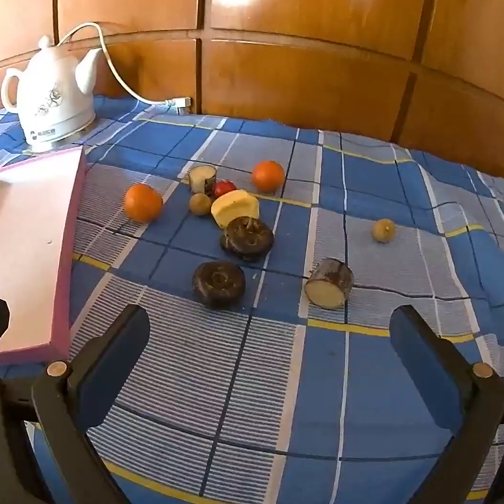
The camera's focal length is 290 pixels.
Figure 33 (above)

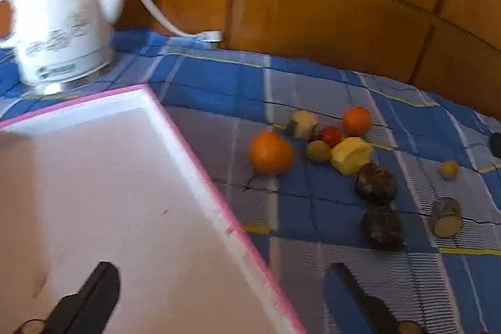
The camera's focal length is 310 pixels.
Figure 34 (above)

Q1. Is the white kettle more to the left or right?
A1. Left.

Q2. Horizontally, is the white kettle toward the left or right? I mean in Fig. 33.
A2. Left.

